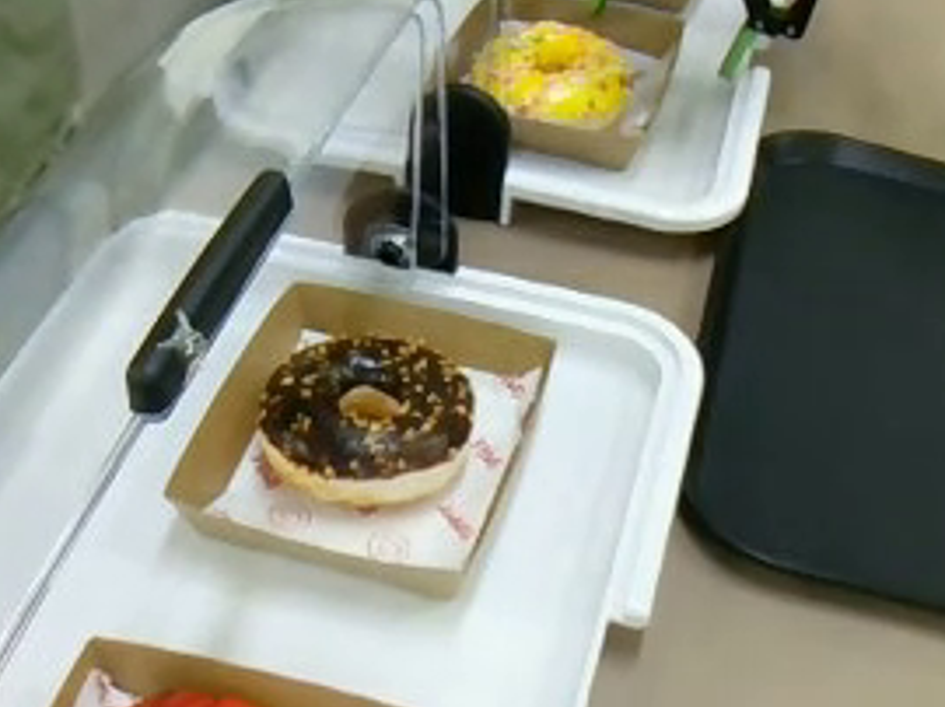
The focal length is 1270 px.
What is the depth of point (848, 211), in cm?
70.6
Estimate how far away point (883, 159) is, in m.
0.731
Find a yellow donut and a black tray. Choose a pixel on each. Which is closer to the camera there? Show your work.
Yellow donut: pixel (551, 71), depth: about 72.4 cm
Black tray: pixel (939, 428), depth: about 60.0 cm
Compare the depths: 60.0 < 72.4
Answer: black tray
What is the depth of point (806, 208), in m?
0.703
